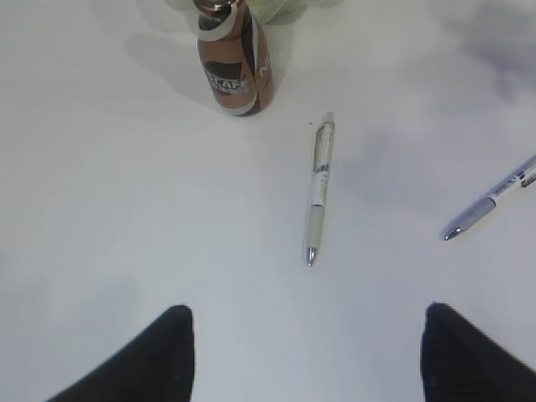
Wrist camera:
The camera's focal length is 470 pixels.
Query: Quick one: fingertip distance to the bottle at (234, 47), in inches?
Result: 11.4 inches
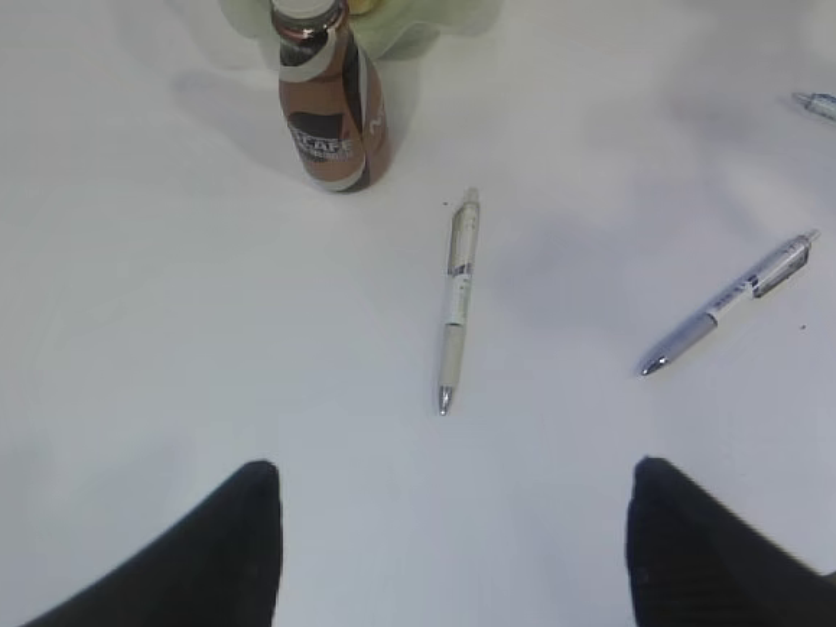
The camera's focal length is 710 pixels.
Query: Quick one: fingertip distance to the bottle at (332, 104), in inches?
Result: 11.8 inches
